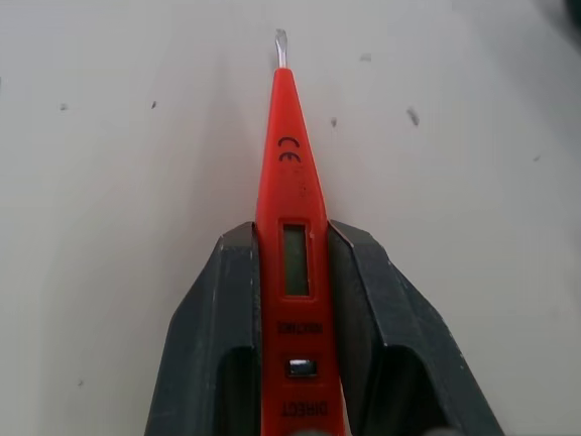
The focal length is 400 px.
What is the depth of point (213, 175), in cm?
10.5
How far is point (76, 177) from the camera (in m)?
0.109
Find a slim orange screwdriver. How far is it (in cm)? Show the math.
Position in the image: (291, 244)
Endpoints: (259, 237), (327, 235)
Span in the image = √((327 - 259)² + (237 - 235)²) = 68 px
Real span ≈ 1.5 cm
Distance from the camera = focal length · real span / span in the image = 400 · 1.5 / 68 = 8.8 cm
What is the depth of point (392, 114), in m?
0.120
